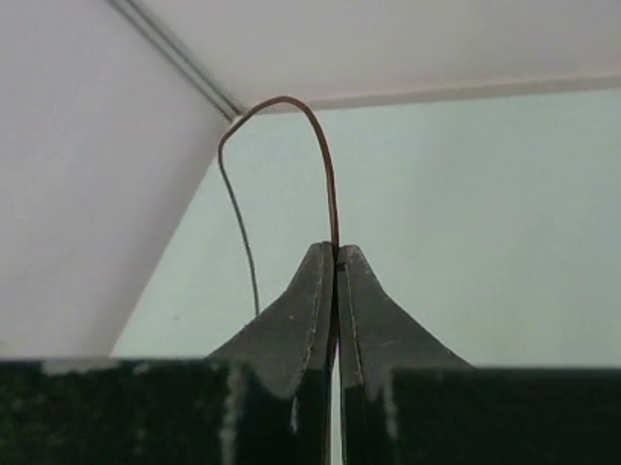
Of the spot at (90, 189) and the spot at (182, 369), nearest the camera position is the spot at (182, 369).
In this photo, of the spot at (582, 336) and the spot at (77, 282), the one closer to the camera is the spot at (582, 336).
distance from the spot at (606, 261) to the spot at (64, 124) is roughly 74.9 centimeters
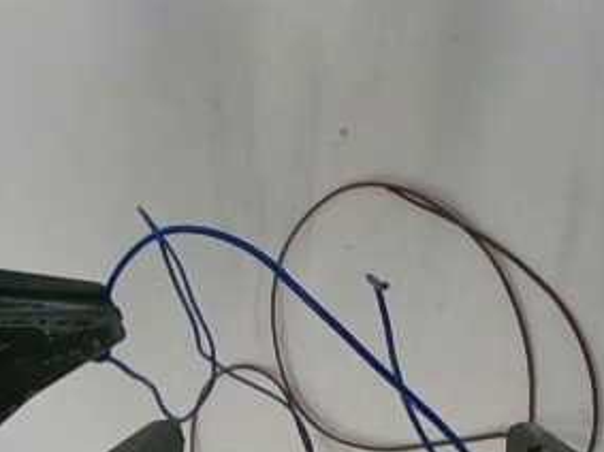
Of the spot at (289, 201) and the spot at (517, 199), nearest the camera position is the spot at (517, 199).
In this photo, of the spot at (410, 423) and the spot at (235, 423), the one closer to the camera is the spot at (410, 423).
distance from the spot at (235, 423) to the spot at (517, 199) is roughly 17.4 centimeters
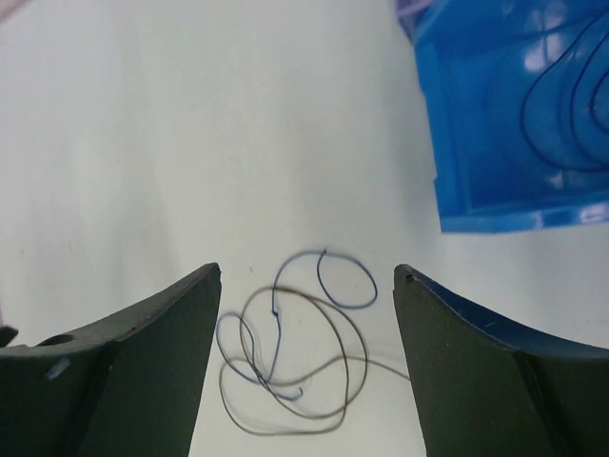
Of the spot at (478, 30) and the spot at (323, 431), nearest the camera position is the spot at (478, 30).
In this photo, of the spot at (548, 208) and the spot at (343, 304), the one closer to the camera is the spot at (548, 208).
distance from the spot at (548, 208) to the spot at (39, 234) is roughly 70.3 centimeters
